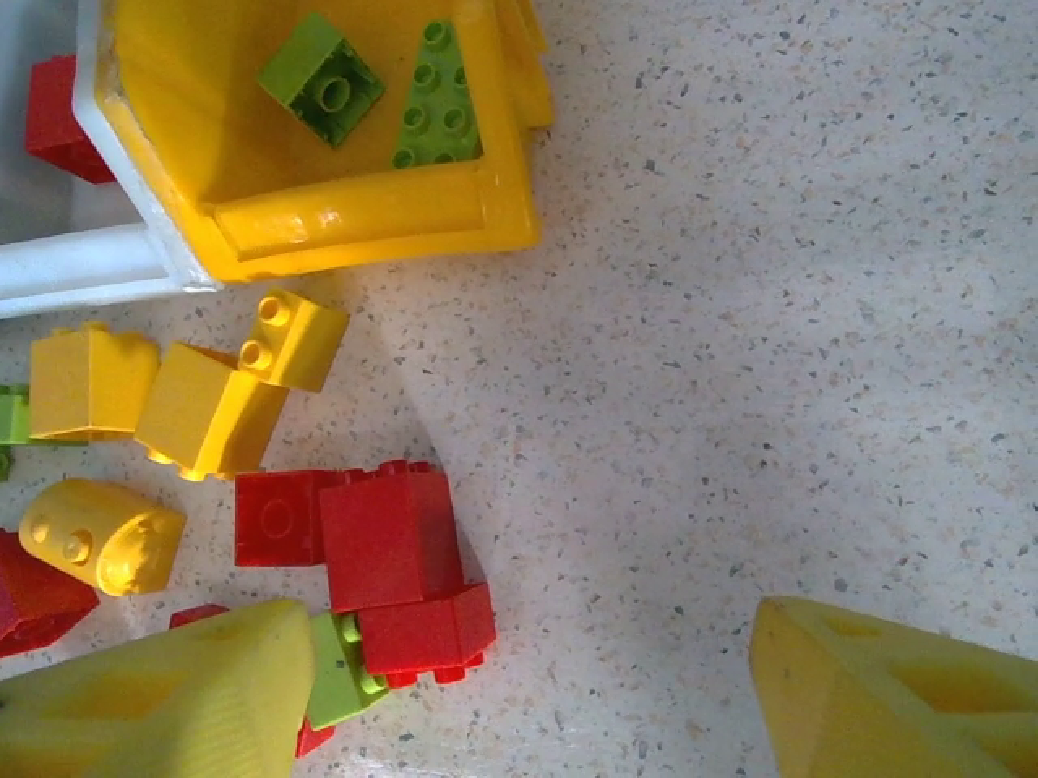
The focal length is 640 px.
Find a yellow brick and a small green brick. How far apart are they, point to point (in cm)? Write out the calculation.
Yellow brick: pixel (94, 530), depth ≈ 23.0 cm
Small green brick: pixel (315, 73), depth ≈ 21.7 cm
Gap in the image plane ≈ 18.2 cm
Depth gap = 23.0 − 21.7 = 1.3 cm
Total distance = √(gap in the image plane² + depth gap²) = √(18.2² + 1.3²) = 18.2 cm
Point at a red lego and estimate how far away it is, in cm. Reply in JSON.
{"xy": [55, 138], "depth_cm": 25.2}
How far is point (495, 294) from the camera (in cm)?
22.5
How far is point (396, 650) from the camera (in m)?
0.186
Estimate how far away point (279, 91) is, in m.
0.219
